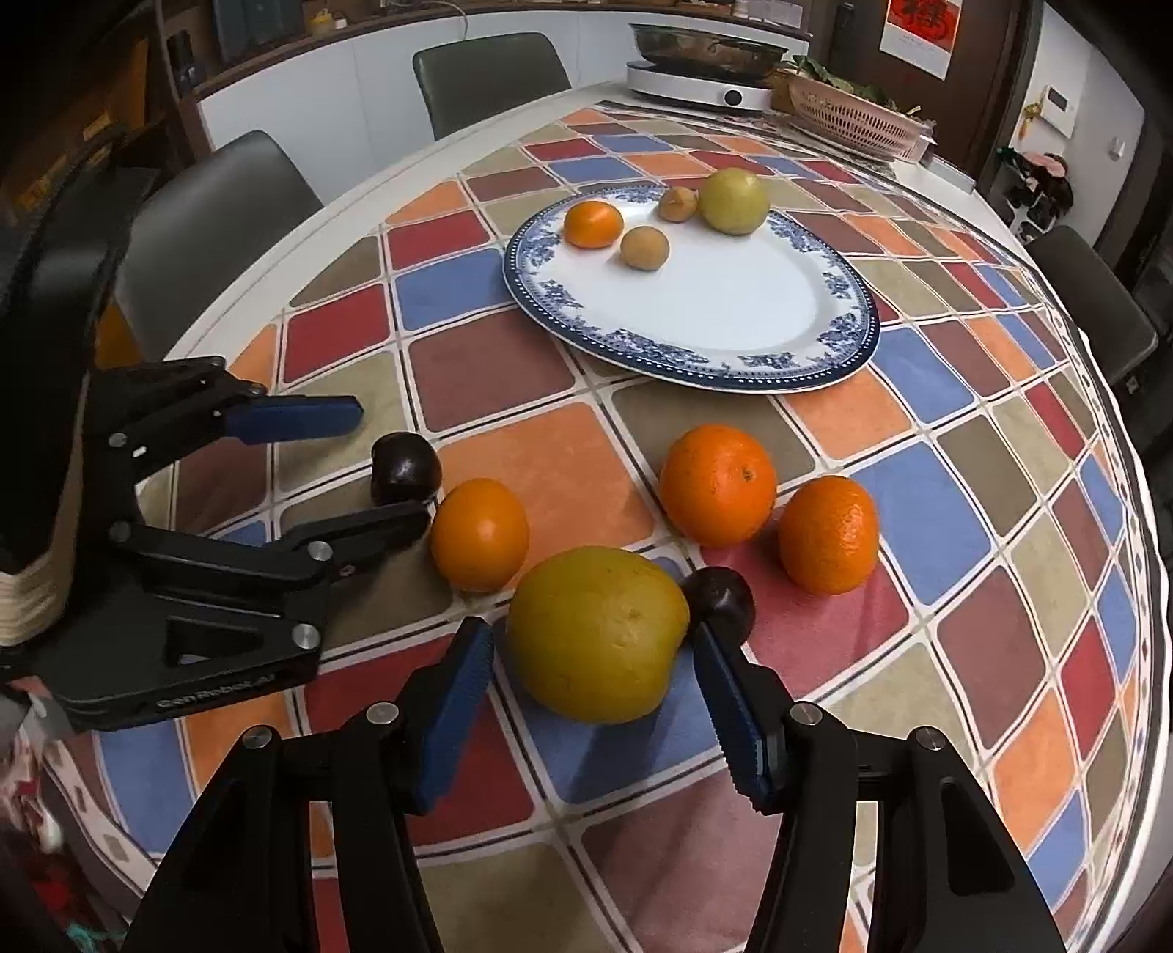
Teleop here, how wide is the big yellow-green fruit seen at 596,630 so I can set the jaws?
4.3 cm

